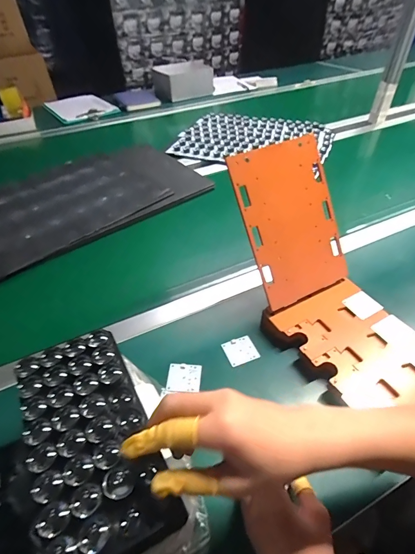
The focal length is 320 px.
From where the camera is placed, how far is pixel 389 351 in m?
0.441

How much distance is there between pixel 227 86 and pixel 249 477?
1.573 meters

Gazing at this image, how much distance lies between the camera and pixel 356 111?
1.899 m

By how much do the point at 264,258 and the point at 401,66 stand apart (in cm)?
171.8

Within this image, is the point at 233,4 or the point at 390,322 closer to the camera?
the point at 390,322

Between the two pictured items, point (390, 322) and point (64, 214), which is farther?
point (64, 214)

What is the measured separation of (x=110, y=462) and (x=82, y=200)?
2.214ft

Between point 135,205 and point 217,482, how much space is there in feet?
2.178

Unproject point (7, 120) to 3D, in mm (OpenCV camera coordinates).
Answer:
(-679, -523, 1127)

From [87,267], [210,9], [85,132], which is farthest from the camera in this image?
[210,9]

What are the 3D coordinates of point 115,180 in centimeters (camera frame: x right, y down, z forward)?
(-24.1, -24.8, 85.5)

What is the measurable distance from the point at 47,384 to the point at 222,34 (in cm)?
281.7

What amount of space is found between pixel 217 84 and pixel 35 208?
1033 mm

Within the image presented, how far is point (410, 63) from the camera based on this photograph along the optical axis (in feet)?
5.217

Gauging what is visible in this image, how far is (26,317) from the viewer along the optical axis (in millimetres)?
705

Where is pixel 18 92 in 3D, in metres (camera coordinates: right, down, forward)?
(-0.646, -0.623, 1.144)

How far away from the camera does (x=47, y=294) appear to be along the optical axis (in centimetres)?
70.9

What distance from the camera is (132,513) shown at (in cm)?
22.6

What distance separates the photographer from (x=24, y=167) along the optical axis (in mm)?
1203

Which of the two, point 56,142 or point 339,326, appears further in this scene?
point 56,142

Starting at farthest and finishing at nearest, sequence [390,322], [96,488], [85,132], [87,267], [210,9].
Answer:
[210,9] → [85,132] → [87,267] → [390,322] → [96,488]

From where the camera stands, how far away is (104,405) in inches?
11.10

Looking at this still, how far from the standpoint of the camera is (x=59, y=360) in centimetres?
31.3
